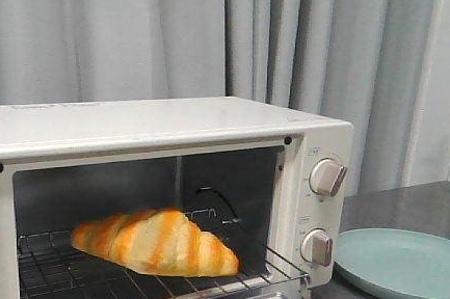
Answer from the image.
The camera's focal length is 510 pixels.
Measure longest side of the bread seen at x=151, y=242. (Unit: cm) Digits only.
14.3
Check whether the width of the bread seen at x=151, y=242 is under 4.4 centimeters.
no
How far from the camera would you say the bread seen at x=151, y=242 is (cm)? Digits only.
44.4
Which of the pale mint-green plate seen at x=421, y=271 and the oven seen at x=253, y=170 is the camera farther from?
pale mint-green plate
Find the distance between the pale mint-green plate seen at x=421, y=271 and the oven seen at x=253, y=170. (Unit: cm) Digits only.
27.0
